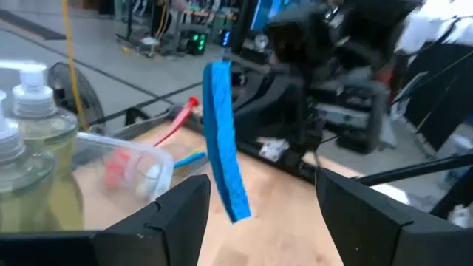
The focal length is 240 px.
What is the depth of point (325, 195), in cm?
9.5
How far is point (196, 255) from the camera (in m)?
0.085
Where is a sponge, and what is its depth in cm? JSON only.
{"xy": [222, 140], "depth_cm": 15.0}
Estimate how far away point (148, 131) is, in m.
0.605
